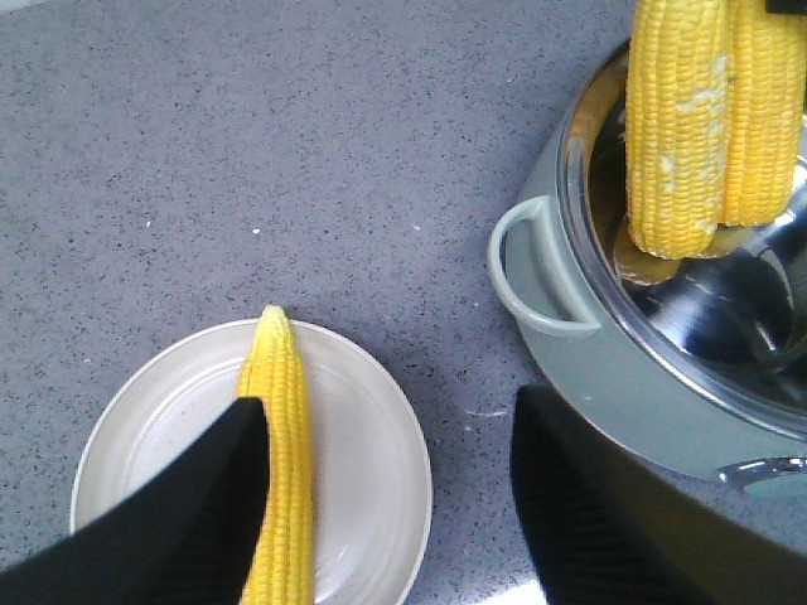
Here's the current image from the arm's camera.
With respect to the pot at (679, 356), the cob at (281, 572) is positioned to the left in the frame.
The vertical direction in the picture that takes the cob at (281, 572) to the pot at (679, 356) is up.
